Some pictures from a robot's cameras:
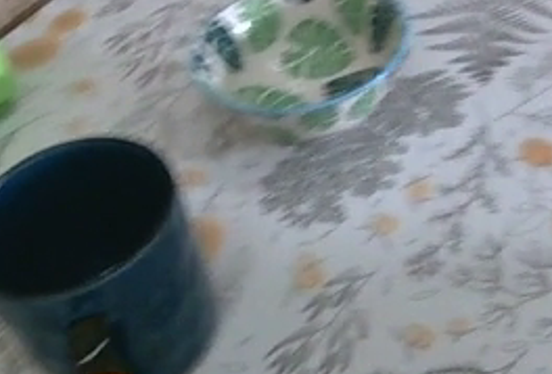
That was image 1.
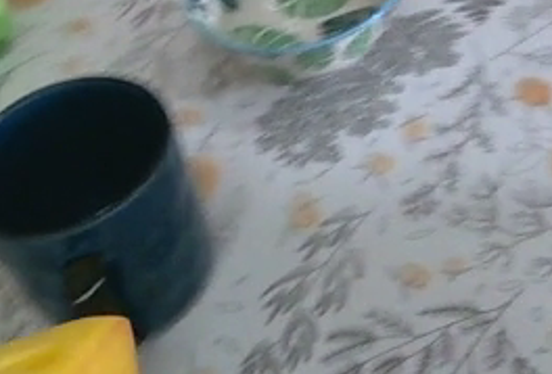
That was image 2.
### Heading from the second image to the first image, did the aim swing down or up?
up

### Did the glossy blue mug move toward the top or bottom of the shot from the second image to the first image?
bottom

